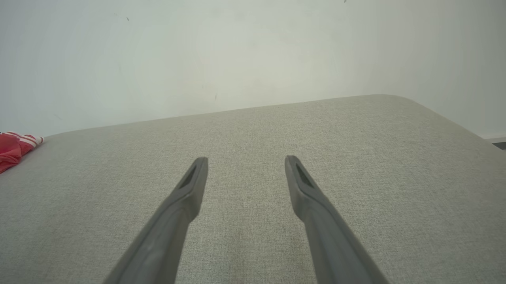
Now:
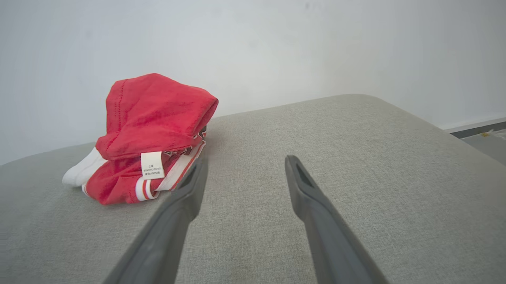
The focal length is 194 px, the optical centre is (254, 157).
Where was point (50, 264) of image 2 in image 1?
[90, 231]
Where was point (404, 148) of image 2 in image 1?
[443, 152]
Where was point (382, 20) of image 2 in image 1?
[422, 21]
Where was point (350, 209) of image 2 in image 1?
[387, 206]
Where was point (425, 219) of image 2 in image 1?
[464, 223]
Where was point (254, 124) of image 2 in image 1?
[284, 117]
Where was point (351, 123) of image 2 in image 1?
[386, 123]
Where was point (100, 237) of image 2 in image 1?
[138, 210]
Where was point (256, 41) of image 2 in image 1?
[290, 35]
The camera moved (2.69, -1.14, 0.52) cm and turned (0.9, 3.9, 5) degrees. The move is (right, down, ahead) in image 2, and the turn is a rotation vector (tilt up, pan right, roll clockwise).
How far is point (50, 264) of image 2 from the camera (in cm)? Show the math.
In image 1: (90, 231)
Lens distortion: too large to triangulate
Depth by eye ~ 19.4 cm
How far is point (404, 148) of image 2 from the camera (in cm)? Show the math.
In image 1: (443, 152)
Lens distortion: too large to triangulate
Depth by eye ~ 26.2 cm
